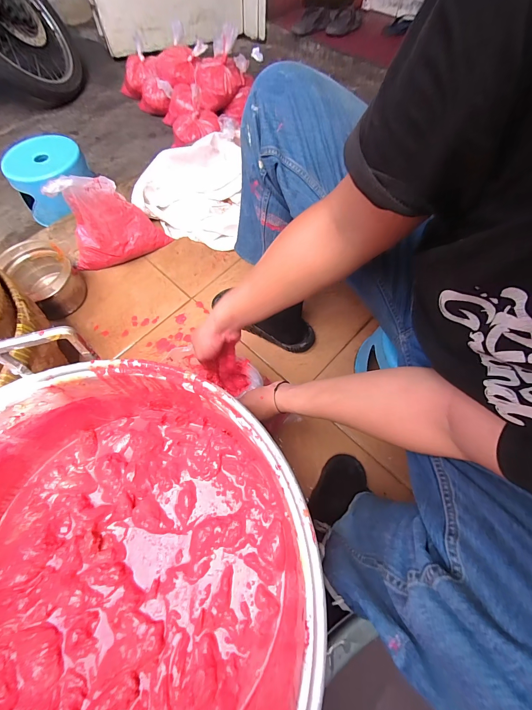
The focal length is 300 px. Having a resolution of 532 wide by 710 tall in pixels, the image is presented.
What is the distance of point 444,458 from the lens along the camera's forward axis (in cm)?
29.8

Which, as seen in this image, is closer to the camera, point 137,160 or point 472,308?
point 472,308

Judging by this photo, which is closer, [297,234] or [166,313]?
[297,234]

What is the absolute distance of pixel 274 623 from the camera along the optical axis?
1.399 ft

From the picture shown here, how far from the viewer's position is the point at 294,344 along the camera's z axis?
699 millimetres

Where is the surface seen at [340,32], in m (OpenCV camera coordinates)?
(0.336, -1.464, 1.329)

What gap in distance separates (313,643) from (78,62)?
1.87m

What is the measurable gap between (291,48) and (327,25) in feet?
0.59

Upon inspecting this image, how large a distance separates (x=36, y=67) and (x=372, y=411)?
64.91 inches

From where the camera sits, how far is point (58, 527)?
18.17 inches

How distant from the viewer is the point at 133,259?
0.80 metres

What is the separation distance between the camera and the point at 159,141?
1.06 metres

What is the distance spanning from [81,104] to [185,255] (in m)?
0.94

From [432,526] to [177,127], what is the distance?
4.134ft

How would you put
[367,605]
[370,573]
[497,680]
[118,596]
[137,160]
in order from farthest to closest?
[137,160], [118,596], [370,573], [367,605], [497,680]

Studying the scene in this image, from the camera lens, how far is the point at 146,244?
79.1 cm

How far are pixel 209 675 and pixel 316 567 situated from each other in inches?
10.02

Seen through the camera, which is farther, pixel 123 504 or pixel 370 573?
pixel 123 504

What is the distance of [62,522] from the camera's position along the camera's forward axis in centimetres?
46.6

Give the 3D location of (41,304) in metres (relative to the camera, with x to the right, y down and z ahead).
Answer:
(-0.525, -0.118, 0.679)

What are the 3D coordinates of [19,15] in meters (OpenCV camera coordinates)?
(-0.818, -1.127, 0.947)

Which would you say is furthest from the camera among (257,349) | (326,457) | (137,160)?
(137,160)

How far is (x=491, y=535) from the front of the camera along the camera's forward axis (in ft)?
0.72
